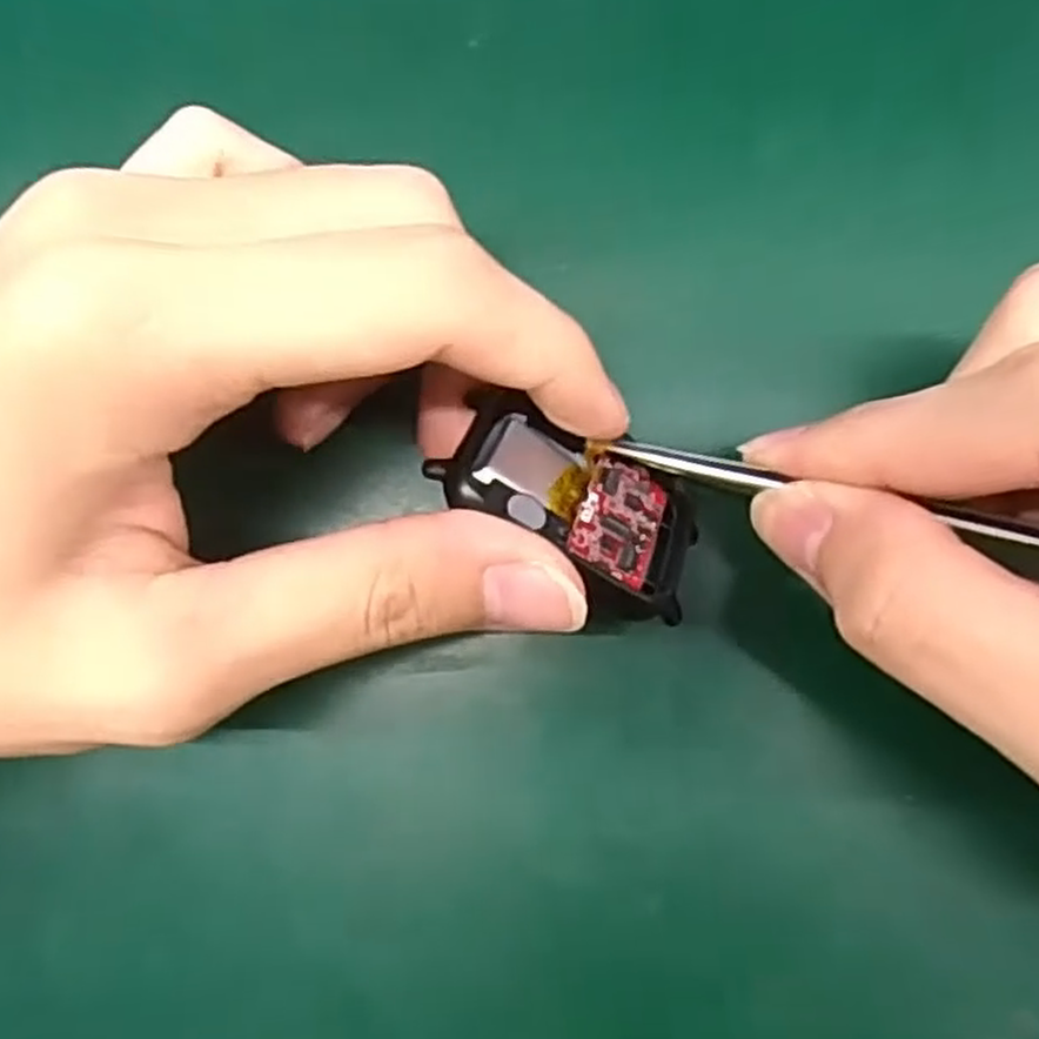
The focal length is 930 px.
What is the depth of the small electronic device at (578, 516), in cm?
16.2
